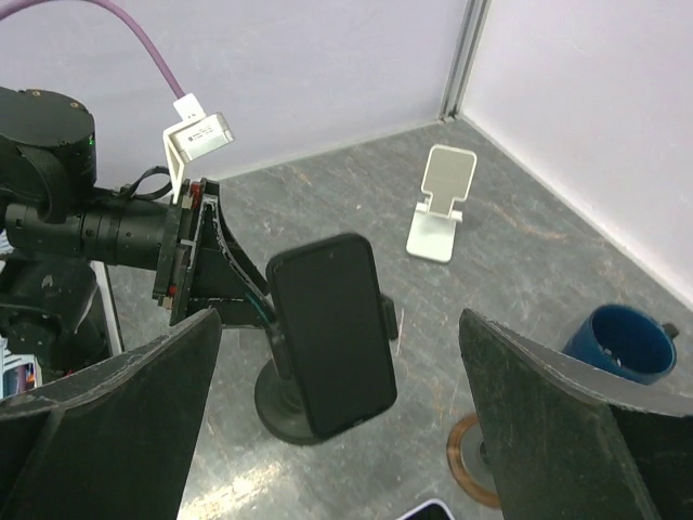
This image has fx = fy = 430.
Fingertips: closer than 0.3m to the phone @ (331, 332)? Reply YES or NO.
YES
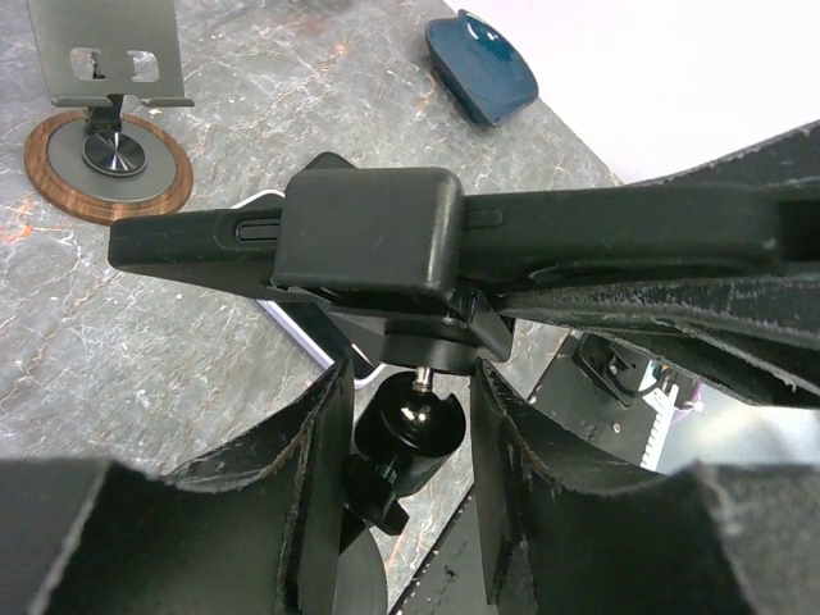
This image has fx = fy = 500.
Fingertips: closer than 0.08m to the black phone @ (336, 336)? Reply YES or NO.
NO
